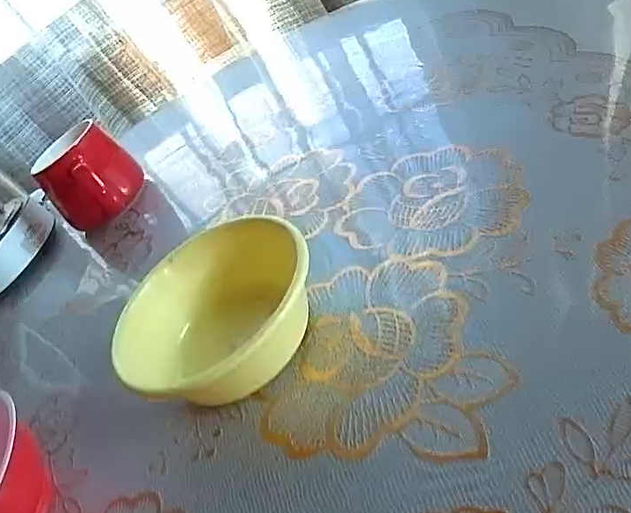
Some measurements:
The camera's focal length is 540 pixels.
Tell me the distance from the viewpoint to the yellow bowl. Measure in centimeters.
30.5 cm
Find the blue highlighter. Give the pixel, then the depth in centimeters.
No blue highlighter in view, so I can't say.
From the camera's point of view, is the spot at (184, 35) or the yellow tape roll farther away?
This photo doesn't show any yellow tape roll.
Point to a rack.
I can't see the rack here.
